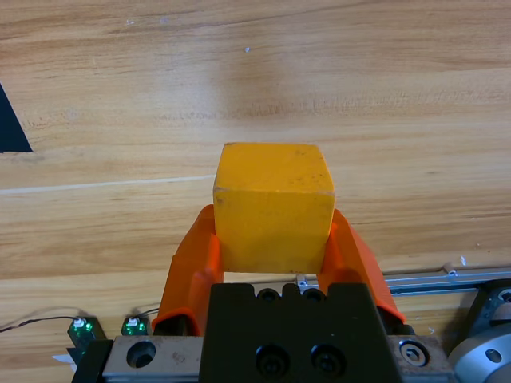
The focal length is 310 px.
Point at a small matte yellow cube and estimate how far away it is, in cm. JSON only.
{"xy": [274, 193], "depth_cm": 10.8}
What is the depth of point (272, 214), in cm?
11.3
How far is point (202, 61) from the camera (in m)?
0.185
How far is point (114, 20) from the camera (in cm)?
17.1
